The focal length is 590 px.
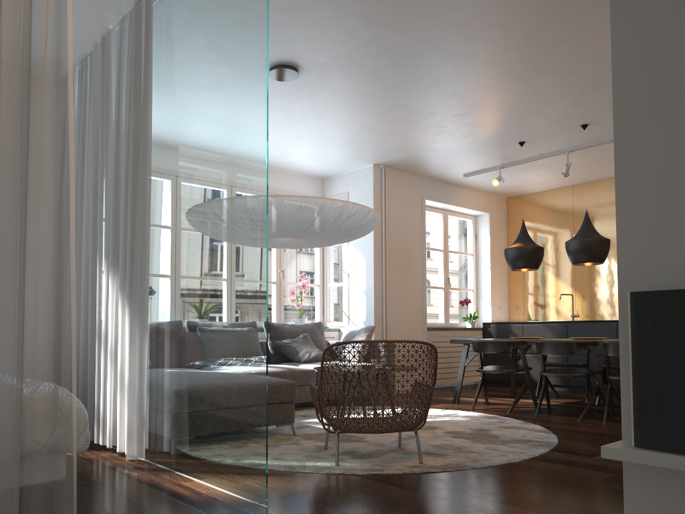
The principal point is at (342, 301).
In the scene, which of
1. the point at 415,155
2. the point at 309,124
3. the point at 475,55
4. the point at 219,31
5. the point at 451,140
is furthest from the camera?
the point at 415,155

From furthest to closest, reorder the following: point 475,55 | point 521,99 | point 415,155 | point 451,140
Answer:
point 415,155, point 451,140, point 521,99, point 475,55

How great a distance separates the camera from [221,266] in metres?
2.93

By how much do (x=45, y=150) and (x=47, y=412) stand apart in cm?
90

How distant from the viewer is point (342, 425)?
3582 mm

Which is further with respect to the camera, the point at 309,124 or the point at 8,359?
the point at 309,124

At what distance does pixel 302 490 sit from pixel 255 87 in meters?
1.92

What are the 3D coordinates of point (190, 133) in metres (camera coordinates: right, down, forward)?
(-0.83, -0.92, 3.23)

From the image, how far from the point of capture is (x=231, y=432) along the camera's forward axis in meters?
2.82

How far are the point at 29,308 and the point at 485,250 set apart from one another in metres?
7.46

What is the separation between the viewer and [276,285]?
23.9ft

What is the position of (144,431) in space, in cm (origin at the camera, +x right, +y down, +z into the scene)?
(-112, 73, 334)

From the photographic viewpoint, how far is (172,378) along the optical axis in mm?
3306

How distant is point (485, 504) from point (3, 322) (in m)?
2.04

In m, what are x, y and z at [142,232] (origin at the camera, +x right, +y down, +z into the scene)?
(-1.15, -0.40, 3.40)

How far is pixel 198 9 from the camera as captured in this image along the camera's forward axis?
3206 mm

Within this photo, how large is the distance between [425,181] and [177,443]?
551 centimetres

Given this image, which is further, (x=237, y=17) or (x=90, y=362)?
(x=90, y=362)

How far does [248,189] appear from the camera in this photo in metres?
2.77

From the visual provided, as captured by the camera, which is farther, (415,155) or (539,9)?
(415,155)

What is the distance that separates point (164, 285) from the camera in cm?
342

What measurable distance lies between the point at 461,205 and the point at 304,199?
15.9ft

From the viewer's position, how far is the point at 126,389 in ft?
11.4
